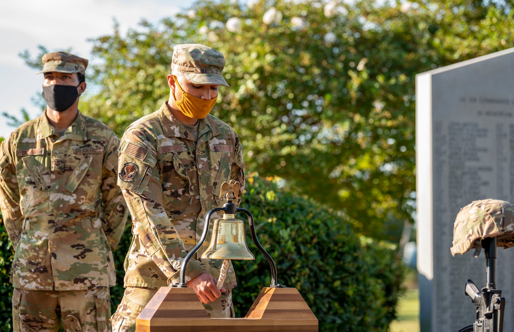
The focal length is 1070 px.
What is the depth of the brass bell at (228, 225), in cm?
452.7
